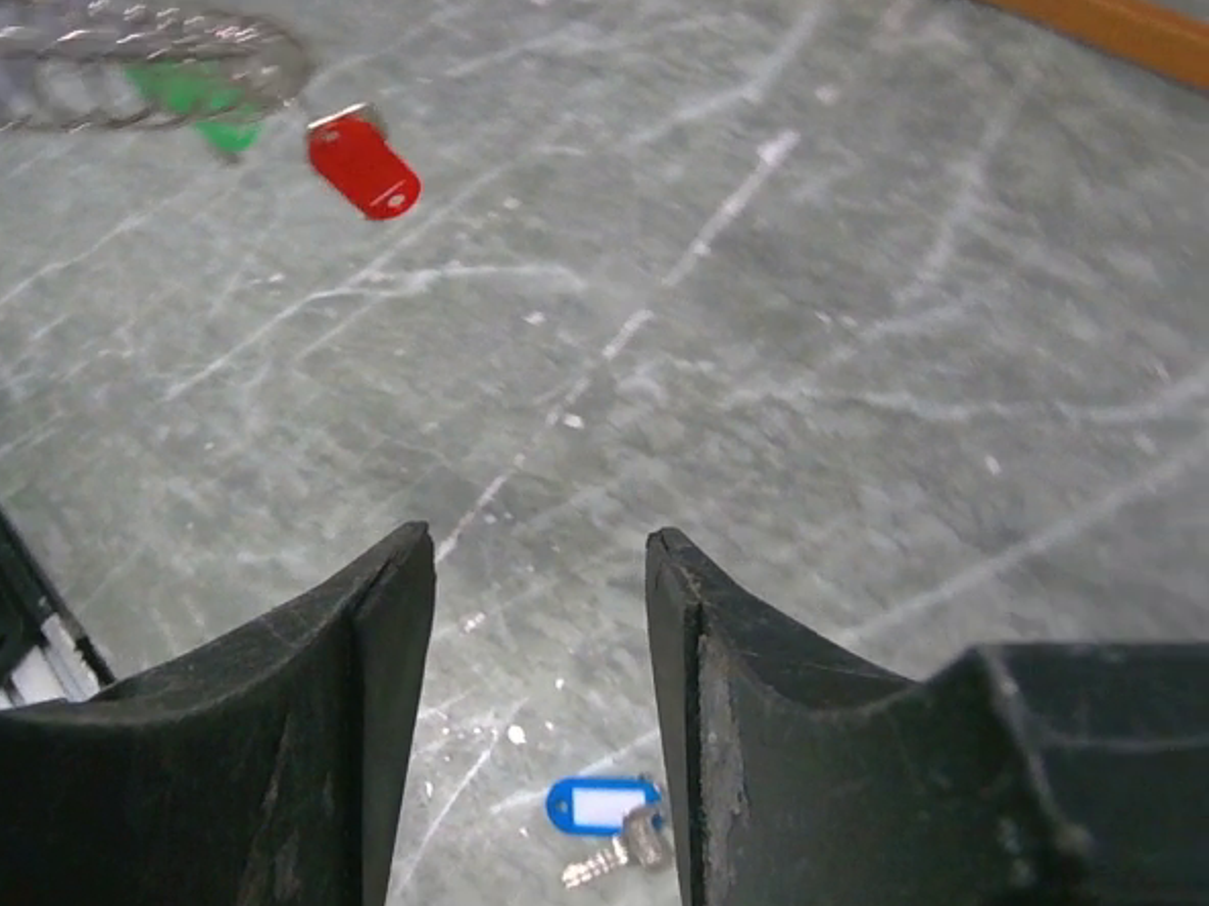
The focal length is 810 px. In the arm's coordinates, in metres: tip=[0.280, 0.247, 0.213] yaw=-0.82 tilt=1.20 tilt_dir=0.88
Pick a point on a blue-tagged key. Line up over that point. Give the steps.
Blue-tagged key: at (585, 807)
Spot straight below the gripper: (713, 619)
Offset right in the image ≈ -0.055 m
Offset up in the image ≈ -0.075 m
Image right, in the arm's axes = (cos(yaw), sin(yaw)) = (cos(-0.82), sin(-0.82)) = (0.682, -0.731)
Image up, in the arm's axes = (-sin(yaw), cos(yaw)) = (0.731, 0.682)
Move = offset right × image right + offset up × image up = -0.055 × (0.682, -0.731) + (-0.075) × (0.731, 0.682) = (-0.092, -0.011) m
Goal = tip + move = (0.280, 0.247) + (-0.092, -0.011) = (0.188, 0.236) m
Length of the move = √((-0.092)² + (-0.011)²) = 0.093 m
Lined up already (within 0.02 m)? 0.093 ≥ 0.02, so no
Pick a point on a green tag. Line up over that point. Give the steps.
Green tag: at (176, 86)
Spot straight below the gripper: (713, 619)
Offset right in the image ≈ -0.075 m
Offset up in the image ≈ 0.093 m
Image right, in the arm's axes = (cos(yaw), sin(yaw)) = (cos(-0.82), sin(-0.82)) = (0.682, -0.731)
Image up, in the arm's axes = (-sin(yaw), cos(yaw)) = (0.731, 0.682)
Move = offset right × image right + offset up × image up = -0.075 × (0.682, -0.731) + 0.093 × (0.731, 0.682) = (0.017, 0.118) m
Goal = tip + move = (0.280, 0.247) + (0.017, 0.118) = (0.297, 0.365) m
Length of the move = √(0.017² + 0.118²) = 0.119 m
Lined up already (within 0.02 m)? 0.119 ≥ 0.02, so no
